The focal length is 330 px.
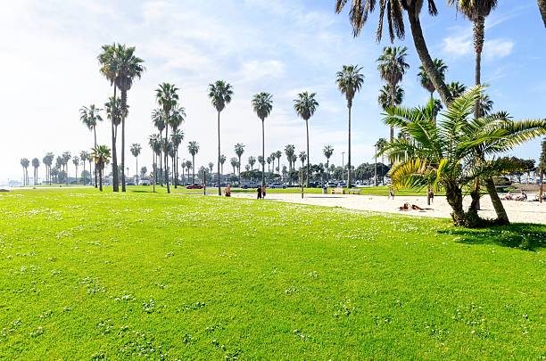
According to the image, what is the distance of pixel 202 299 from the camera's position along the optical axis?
7.86 meters

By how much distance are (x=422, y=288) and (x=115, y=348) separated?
703 cm

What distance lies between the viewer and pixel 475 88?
46.6 feet

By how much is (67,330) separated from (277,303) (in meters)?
4.37

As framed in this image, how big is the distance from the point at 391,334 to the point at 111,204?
23911 mm

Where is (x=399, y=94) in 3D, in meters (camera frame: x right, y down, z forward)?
(29.30, -19.88, 76.62)

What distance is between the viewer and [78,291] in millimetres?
8289

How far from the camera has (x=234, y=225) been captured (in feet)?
53.9

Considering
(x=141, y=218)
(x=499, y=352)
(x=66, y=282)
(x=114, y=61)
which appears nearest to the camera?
(x=499, y=352)

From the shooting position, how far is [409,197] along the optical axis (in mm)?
46625

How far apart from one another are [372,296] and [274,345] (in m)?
3.00

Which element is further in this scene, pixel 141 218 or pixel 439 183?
pixel 141 218

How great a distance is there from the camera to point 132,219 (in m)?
17.8

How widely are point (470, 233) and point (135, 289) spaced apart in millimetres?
12682

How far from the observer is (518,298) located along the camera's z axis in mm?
7621

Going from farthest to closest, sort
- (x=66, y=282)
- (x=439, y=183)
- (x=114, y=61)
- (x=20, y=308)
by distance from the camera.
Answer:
(x=114, y=61)
(x=439, y=183)
(x=66, y=282)
(x=20, y=308)

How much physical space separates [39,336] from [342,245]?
366 inches

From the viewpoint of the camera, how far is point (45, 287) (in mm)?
8430

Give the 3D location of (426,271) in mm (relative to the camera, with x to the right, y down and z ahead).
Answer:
(4393, 2597, 9422)

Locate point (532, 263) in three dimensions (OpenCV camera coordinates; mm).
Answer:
(7643, 2447, 9734)

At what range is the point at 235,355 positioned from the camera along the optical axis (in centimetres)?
590

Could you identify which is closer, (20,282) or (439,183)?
(20,282)
